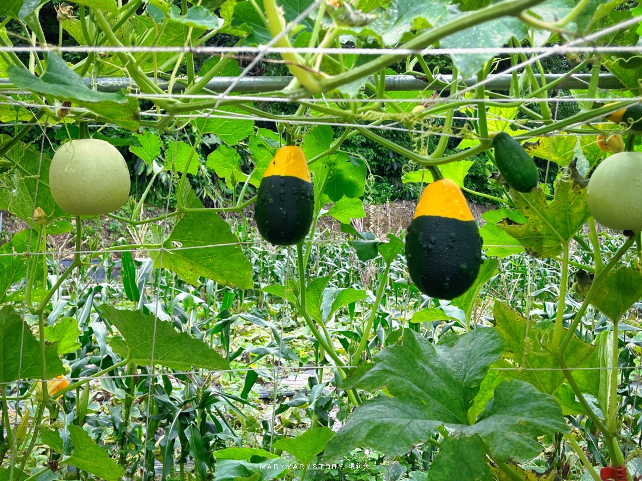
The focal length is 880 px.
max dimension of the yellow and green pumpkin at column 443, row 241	5.3 inches.
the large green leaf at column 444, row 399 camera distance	43.1 inches.
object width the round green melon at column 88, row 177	4.0 inches.
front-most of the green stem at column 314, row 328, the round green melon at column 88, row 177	The round green melon.
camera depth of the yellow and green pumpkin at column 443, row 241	38.5 inches.
